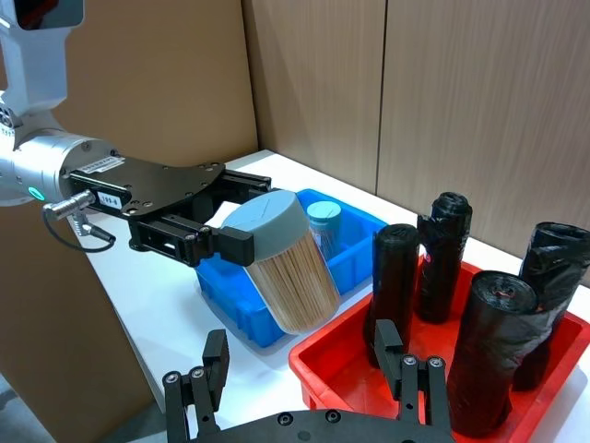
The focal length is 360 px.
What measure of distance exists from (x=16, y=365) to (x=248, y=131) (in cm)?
75.0

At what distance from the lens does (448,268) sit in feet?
1.305

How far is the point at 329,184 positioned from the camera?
79.1 centimetres

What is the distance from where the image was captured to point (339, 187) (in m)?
0.775

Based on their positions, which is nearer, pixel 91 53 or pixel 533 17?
pixel 533 17

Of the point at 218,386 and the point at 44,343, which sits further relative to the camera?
the point at 44,343

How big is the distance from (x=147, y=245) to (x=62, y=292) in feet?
2.356

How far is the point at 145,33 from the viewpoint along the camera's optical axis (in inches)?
28.06

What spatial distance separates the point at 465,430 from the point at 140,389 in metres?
0.969

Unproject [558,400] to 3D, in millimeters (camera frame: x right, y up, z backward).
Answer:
(264, -178, -359)

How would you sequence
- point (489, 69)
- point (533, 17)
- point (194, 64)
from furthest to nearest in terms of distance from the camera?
point (194, 64) → point (489, 69) → point (533, 17)

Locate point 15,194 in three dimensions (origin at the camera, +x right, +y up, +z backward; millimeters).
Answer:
(-218, 22, -281)

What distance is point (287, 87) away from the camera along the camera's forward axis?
32.28 inches

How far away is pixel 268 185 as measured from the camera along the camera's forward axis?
25.6 cm

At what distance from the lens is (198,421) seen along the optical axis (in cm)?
12.2

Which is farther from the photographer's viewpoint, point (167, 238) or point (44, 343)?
point (44, 343)

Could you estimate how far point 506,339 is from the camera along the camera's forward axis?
25.4 cm

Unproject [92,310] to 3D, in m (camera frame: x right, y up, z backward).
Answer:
(-0.468, -0.206, -0.841)

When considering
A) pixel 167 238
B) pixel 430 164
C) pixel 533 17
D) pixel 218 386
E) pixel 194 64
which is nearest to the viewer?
pixel 218 386

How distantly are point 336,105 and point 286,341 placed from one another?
1.587 feet

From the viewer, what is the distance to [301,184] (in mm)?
801

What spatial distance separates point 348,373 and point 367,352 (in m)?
0.031

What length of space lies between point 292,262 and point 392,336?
0.253 ft
